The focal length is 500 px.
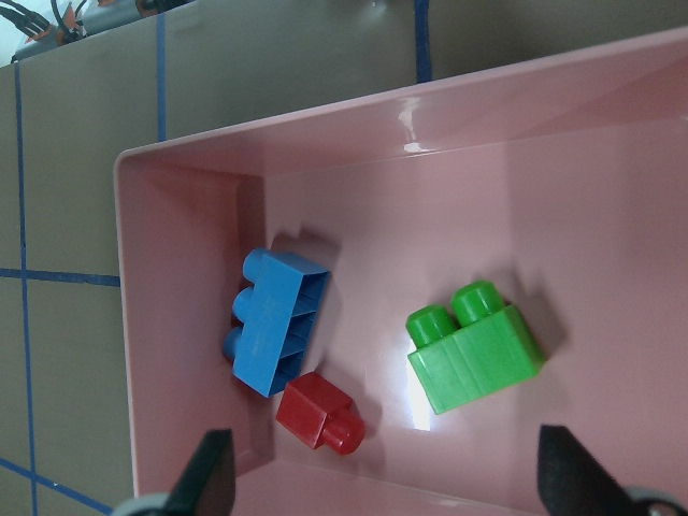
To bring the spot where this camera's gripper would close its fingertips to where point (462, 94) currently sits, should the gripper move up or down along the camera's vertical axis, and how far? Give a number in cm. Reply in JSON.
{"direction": "up", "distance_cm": 12.7}

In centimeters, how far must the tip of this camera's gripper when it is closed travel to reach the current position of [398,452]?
19.8

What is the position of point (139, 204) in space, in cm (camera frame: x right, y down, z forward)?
(-13.6, -3.5, 32.8)

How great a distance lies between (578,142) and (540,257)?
0.068 m

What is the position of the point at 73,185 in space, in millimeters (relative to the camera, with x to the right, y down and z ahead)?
(-267, -71, 490)

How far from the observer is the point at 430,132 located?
27.1cm

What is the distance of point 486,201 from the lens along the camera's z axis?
0.306 meters

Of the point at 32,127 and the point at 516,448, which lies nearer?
the point at 516,448

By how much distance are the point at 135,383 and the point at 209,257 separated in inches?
4.03

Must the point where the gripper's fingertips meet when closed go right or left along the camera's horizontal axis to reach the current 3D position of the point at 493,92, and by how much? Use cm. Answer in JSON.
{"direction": "right", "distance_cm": 5.1}

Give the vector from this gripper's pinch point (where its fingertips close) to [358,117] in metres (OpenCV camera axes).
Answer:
(-0.006, -0.124, 0.077)

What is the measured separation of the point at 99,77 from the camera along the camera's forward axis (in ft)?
1.527

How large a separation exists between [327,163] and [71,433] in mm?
400

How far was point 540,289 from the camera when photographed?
29.3cm

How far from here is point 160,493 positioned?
0.322m

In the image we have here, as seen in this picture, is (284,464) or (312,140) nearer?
(312,140)

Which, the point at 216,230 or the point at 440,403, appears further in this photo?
the point at 216,230

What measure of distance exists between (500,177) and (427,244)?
6.1 cm

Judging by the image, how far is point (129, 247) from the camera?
1.051 ft

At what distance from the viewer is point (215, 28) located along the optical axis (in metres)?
0.399

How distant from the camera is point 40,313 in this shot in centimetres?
52.5

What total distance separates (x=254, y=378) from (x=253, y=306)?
5.1 centimetres

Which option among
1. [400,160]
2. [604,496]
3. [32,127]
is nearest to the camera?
[604,496]

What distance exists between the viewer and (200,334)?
0.363m

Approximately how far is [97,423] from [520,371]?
0.417 m

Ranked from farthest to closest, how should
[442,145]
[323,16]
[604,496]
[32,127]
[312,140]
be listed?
[32,127] > [323,16] > [442,145] > [312,140] > [604,496]

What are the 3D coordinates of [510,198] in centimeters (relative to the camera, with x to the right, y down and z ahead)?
(9.8, -3.6, 29.9)
